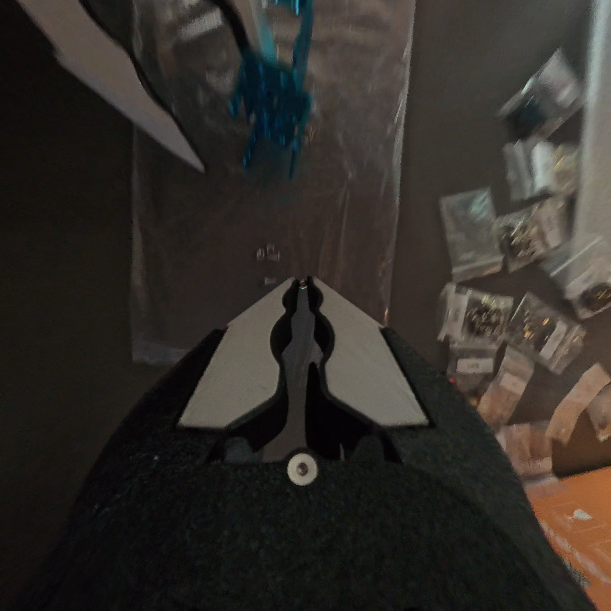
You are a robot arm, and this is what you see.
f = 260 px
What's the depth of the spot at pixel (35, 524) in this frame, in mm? Approximately 169 mm.
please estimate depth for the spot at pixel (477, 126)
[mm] I'd say 182 mm.
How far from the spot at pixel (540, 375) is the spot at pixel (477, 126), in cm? Just about 19.2 cm.
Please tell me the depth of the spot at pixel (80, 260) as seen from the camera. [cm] I'd estimate 16.3 cm.
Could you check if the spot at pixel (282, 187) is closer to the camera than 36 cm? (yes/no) Yes
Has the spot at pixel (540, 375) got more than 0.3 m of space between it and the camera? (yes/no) No
